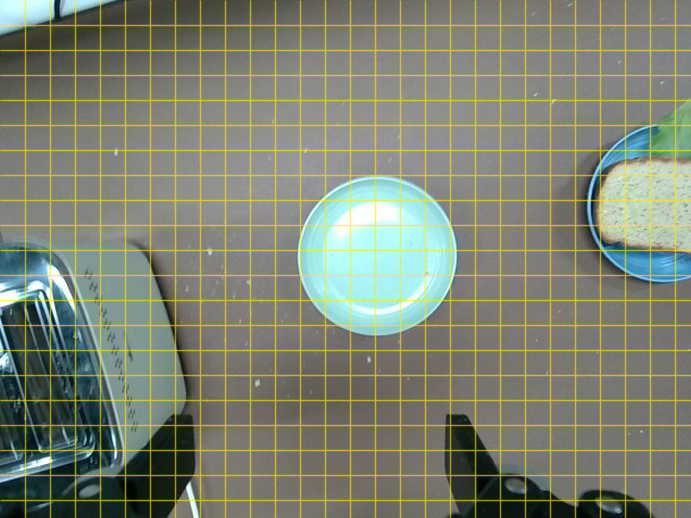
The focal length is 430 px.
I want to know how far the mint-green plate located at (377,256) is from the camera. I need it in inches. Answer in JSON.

{"value_in": 21.7}

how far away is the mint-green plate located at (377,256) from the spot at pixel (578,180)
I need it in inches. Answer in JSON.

{"value_in": 11.0}

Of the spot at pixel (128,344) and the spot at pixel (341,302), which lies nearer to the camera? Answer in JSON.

{"value": "spot at pixel (128,344)"}

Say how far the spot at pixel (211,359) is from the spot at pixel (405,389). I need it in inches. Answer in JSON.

{"value_in": 10.3}

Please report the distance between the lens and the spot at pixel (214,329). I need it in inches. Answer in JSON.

{"value_in": 22.2}

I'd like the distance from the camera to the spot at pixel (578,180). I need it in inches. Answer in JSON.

{"value_in": 21.7}

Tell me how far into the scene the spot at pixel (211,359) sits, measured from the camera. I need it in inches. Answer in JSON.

{"value_in": 22.3}

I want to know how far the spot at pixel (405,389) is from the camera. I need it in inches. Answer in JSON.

{"value_in": 22.2}

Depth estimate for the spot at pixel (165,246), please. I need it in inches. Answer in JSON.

{"value_in": 22.0}

